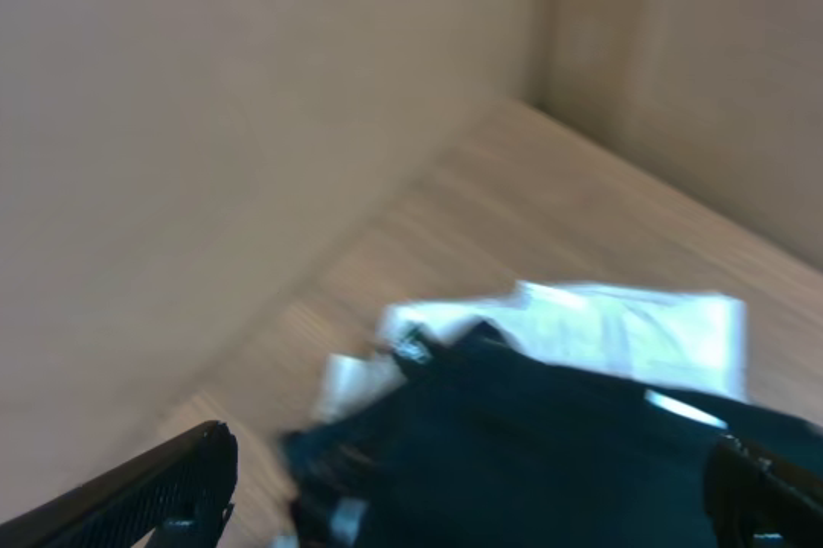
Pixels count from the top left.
According to the wrist camera, the dark fabric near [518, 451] sits relative to the claw's center line at 11.9 cm down.
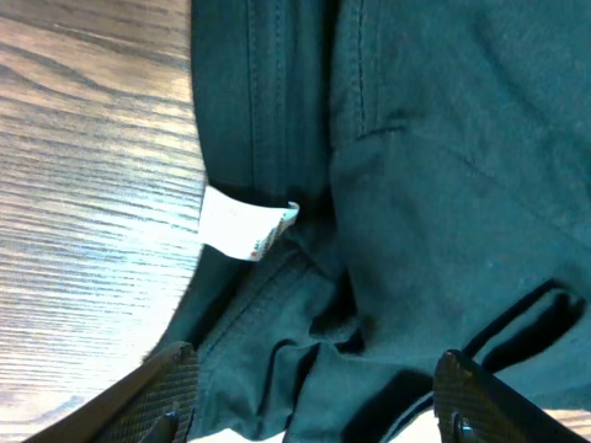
According to the wrist camera, the small white label sits relative to the claw's center line at 0.6 cm up.
